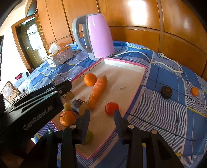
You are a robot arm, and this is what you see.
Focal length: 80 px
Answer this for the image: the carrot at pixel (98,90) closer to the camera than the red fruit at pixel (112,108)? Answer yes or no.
no
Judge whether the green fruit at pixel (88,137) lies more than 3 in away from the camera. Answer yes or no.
yes
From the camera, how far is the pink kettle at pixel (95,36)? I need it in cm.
28.6 cm
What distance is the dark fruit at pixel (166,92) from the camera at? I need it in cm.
16.6 cm
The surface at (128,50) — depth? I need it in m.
0.412 m
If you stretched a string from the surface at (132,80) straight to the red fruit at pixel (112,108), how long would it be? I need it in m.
0.124 m
